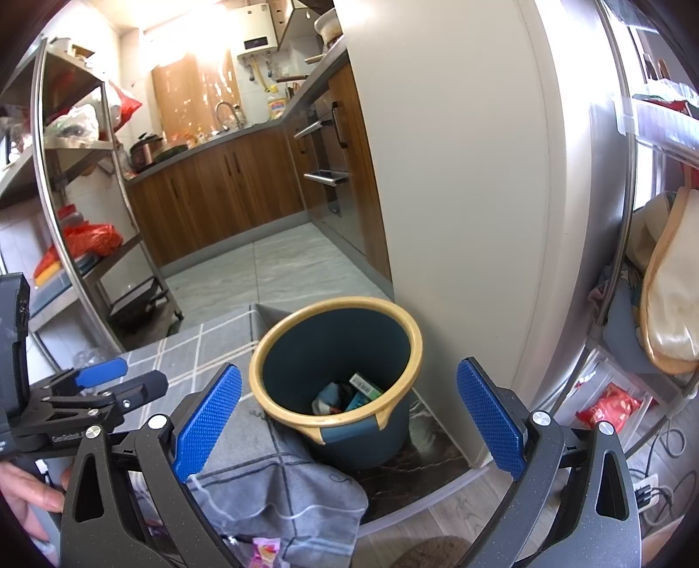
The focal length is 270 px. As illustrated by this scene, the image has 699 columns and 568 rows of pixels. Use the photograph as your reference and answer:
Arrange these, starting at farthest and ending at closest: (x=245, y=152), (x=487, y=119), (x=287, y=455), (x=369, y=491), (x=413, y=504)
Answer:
(x=245, y=152) > (x=369, y=491) > (x=413, y=504) > (x=287, y=455) > (x=487, y=119)

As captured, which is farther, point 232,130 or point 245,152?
point 232,130

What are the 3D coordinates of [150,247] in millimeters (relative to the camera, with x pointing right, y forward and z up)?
(-1441, 1535, 302)

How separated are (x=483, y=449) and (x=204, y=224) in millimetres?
1922

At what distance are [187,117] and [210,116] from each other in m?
0.218

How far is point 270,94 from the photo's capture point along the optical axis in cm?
174.0

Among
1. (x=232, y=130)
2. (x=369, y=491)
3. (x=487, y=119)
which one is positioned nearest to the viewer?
(x=487, y=119)

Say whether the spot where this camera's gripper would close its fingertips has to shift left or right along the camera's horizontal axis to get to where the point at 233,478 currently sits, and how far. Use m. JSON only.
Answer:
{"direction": "left", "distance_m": 0.152}

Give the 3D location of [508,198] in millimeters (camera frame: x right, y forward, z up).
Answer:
(129, 184, 74)

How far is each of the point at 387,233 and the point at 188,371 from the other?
1.505 ft

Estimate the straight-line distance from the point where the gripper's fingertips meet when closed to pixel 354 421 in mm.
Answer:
184

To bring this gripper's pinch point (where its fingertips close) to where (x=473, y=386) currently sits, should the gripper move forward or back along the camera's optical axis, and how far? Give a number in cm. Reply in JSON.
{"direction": "back", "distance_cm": 3.9}

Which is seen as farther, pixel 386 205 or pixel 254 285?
pixel 254 285

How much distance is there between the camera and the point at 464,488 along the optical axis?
1.161ft

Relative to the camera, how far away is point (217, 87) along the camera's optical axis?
1.623 meters

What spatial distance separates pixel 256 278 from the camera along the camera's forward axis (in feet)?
4.246

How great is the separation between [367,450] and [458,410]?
16.5cm

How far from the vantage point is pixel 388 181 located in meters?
0.365

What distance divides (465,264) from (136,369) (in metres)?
0.699

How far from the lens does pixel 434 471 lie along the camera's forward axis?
405 mm

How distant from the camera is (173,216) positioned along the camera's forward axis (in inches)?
59.73

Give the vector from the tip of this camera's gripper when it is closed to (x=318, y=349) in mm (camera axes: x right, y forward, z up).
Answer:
(-64, 379, -80)

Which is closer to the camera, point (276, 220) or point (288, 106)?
point (288, 106)

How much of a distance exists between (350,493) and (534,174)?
1.424ft

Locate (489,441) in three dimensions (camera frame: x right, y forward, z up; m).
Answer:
(0.048, 0.073, -0.053)

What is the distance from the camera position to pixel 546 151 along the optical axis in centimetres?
13.0

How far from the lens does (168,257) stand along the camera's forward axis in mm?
1622
